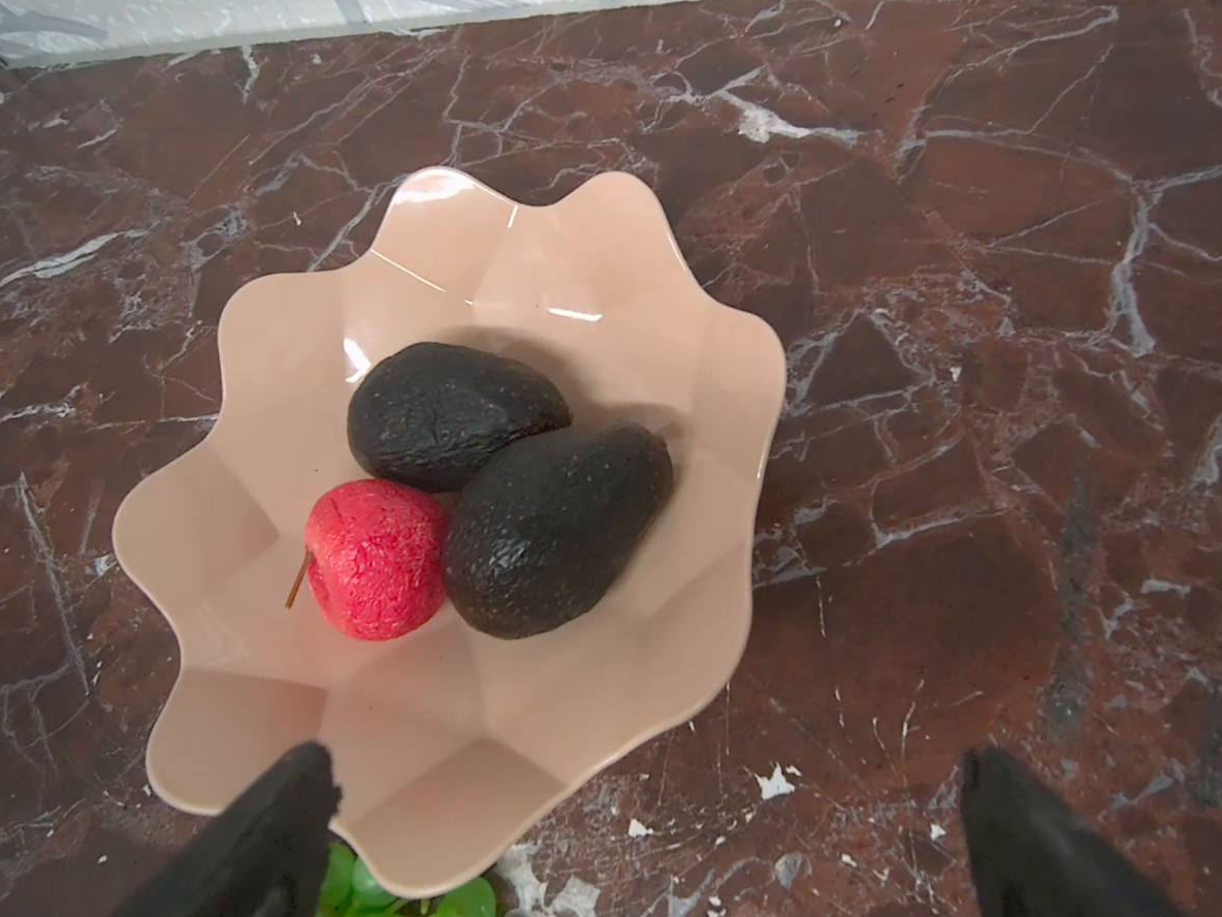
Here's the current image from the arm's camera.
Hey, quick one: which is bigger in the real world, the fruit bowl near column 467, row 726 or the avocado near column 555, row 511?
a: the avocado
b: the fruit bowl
b: the fruit bowl
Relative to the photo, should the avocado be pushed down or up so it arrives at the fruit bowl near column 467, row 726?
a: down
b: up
a: down
